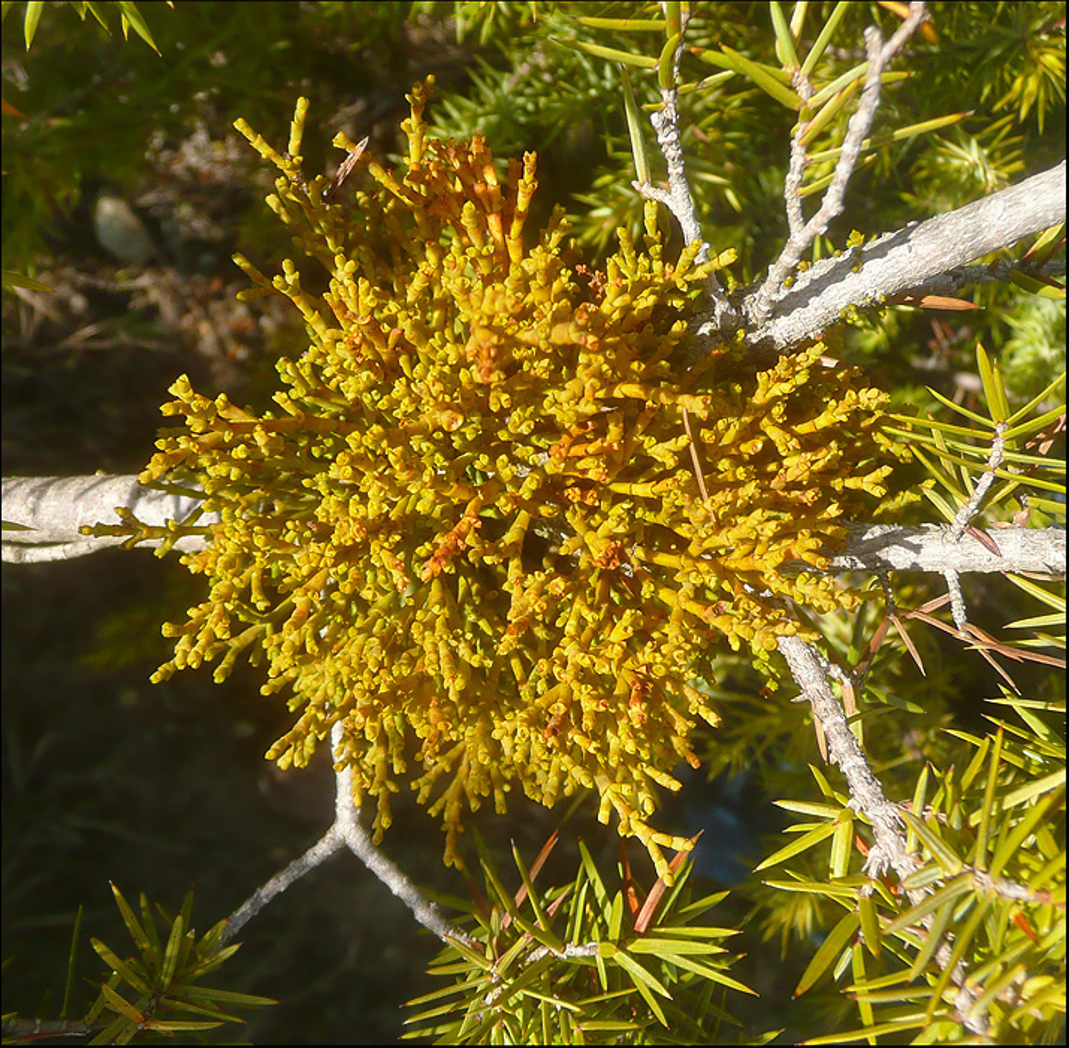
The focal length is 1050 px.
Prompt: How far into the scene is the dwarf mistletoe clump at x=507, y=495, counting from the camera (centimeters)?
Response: 13.3 cm.

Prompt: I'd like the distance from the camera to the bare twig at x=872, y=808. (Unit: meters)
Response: 0.130 m.

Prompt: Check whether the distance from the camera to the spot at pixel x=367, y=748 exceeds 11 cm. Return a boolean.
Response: True

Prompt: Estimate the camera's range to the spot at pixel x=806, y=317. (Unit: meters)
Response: 0.134 m.

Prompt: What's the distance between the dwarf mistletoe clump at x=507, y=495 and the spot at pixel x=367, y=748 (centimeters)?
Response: 4.3 cm.

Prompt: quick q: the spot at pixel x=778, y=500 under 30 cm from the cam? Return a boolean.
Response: True

